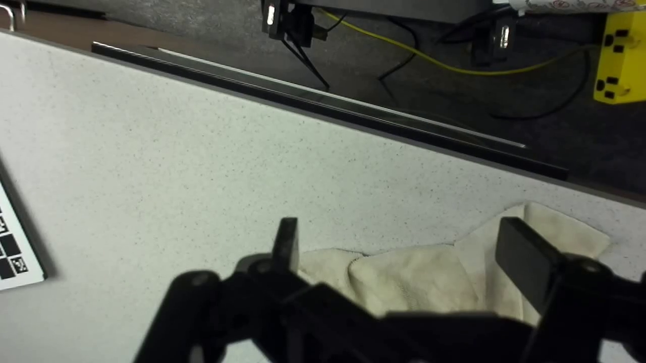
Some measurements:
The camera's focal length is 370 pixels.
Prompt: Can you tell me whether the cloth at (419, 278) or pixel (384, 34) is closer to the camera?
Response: The cloth at (419, 278).

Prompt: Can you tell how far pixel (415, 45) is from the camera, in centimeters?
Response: 112.8 centimeters.

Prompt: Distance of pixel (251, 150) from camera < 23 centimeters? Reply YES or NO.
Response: NO.

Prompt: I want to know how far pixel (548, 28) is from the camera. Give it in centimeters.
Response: 101.6 centimeters.

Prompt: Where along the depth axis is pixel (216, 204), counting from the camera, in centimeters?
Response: 43.9 centimeters.

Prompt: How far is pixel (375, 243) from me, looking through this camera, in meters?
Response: 0.407 meters.

